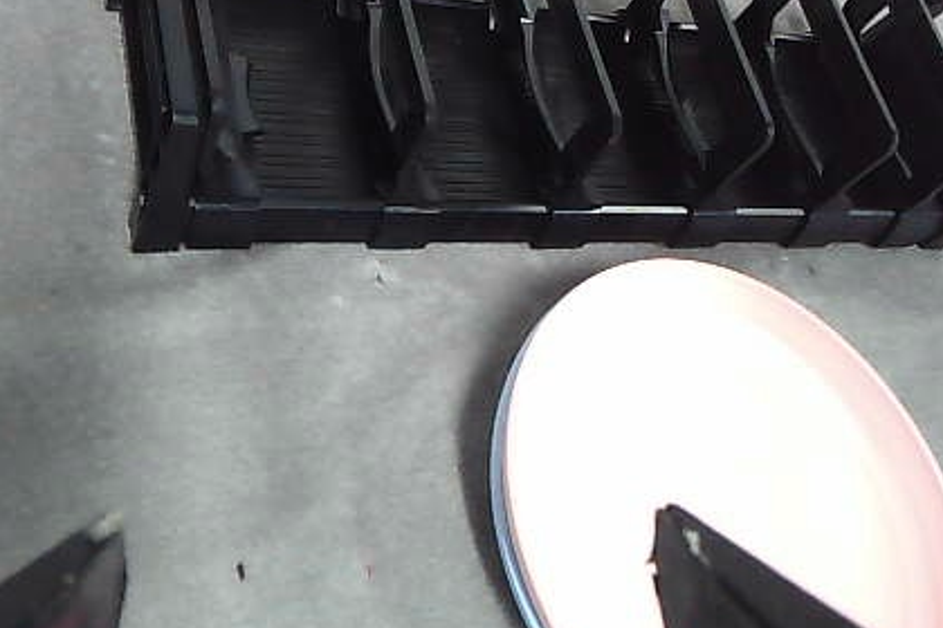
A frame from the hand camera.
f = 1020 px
Operator: In a straight line, how far is the pink plate seen at [681, 384] from the fingertips?
Robot: Distance from the claw tips to the pink plate seen at [681, 384] is estimated at 315 mm.
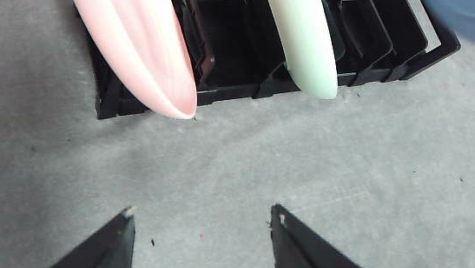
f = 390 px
Operator: In a straight line, how far is the rack seen at [230, 34] from the fingertips?
Robot: Distance from the claw tips to the rack seen at [230, 34] is estimated at 326 mm.
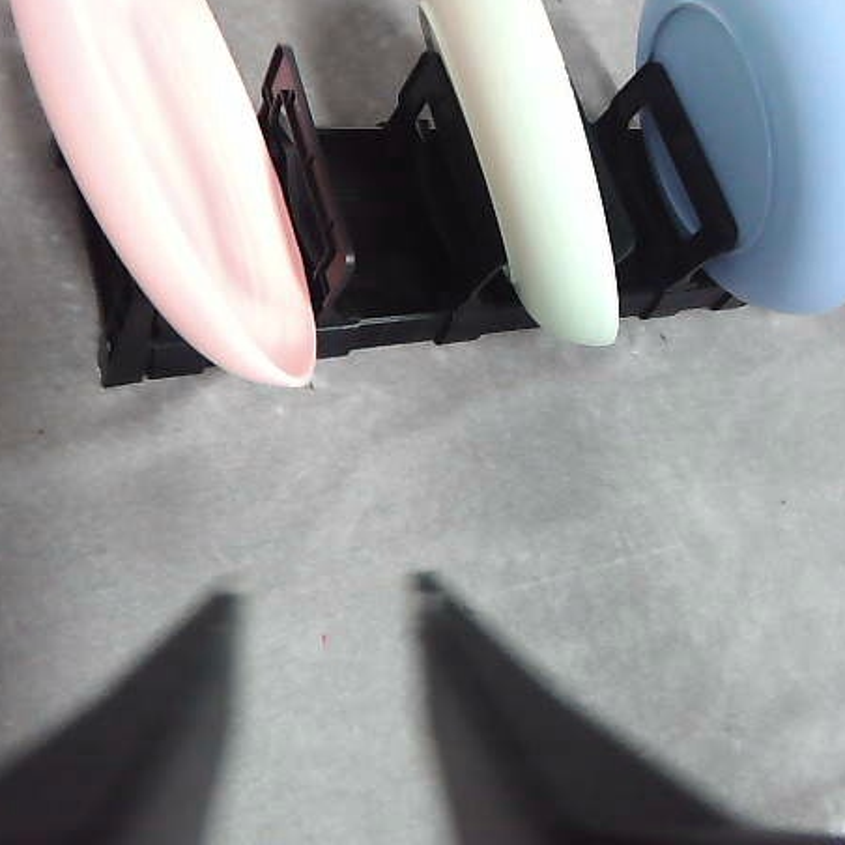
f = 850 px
Operator: In a straight line, how far is the rack seen at [387, 200] from the fingertips?
Robot: Distance from the claw tips to the rack seen at [387, 200] is estimated at 327 mm.
